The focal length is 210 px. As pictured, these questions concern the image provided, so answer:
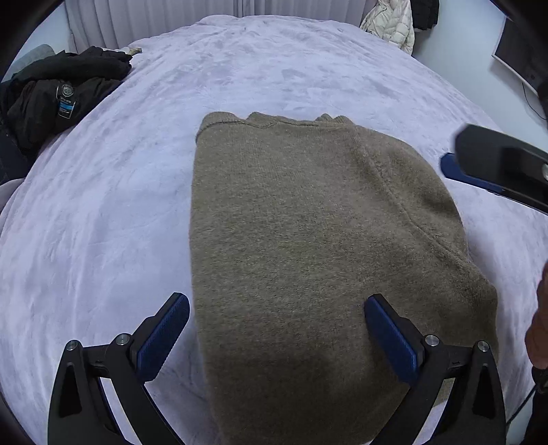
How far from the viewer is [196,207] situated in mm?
138

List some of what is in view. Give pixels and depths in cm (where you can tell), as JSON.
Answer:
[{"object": "lavender bed cover", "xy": [102, 212], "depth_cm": 16.1}, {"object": "cream jacket", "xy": [390, 24]}, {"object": "folded olive-brown knit sweater", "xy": [307, 247], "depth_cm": 12.5}]

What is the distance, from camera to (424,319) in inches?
4.11

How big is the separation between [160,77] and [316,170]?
381mm

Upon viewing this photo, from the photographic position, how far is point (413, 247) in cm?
12.5

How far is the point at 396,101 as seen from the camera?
0.25 m

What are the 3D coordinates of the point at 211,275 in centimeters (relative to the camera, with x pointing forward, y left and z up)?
(11.6, 3.6, -2.4)

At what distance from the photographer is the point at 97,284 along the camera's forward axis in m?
0.13

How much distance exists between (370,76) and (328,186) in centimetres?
32.7

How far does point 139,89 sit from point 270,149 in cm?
35.6

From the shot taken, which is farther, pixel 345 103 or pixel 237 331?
pixel 345 103

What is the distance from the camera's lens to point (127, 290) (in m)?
0.13

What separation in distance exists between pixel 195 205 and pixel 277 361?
0.365 ft

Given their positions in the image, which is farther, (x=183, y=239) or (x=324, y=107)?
(x=324, y=107)

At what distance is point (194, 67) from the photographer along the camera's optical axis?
292 millimetres

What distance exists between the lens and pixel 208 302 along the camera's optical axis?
0.11m

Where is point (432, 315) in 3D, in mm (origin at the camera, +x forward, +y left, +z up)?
(106, -106, -55)

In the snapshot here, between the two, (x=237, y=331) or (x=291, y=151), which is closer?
(x=237, y=331)
